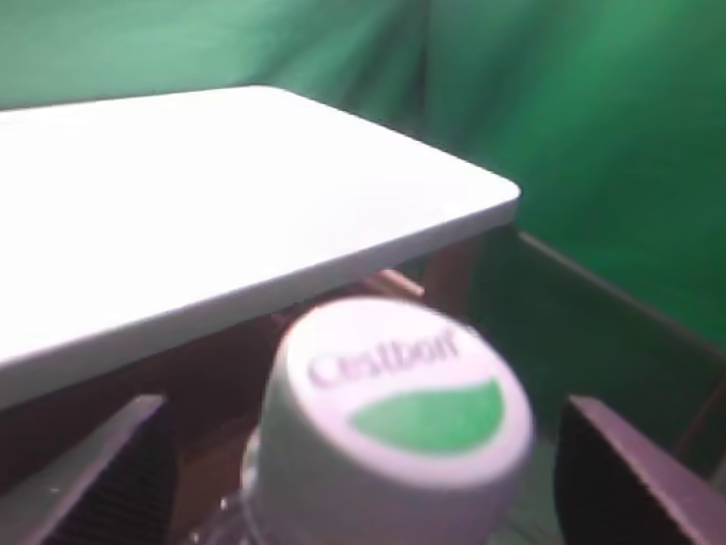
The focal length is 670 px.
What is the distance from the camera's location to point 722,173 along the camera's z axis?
46.8cm

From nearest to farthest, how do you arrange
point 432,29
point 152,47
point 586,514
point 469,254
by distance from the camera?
point 586,514, point 469,254, point 152,47, point 432,29

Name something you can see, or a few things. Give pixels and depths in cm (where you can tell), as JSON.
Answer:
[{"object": "white cap", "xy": [393, 422]}, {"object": "water bottle", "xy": [373, 511]}, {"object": "drawer wall", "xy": [633, 333], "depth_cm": 34.7}]

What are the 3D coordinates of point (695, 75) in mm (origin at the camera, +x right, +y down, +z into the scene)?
(224, -133, 460)

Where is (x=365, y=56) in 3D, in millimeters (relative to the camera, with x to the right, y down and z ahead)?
(2, -193, 602)

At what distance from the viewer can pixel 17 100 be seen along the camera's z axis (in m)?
0.431

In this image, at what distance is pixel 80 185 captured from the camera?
341mm

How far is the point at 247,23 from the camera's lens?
0.526m

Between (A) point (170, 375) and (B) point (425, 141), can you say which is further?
(B) point (425, 141)

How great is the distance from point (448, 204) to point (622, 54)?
8.81 inches

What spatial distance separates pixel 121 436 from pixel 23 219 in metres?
0.238

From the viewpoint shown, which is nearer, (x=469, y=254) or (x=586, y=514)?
(x=586, y=514)

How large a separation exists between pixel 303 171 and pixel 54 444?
208 mm

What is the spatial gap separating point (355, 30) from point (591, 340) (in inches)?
14.05

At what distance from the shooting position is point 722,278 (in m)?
0.489

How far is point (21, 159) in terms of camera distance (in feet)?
1.192

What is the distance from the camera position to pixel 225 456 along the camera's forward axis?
0.294 m

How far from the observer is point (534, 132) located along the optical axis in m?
0.562
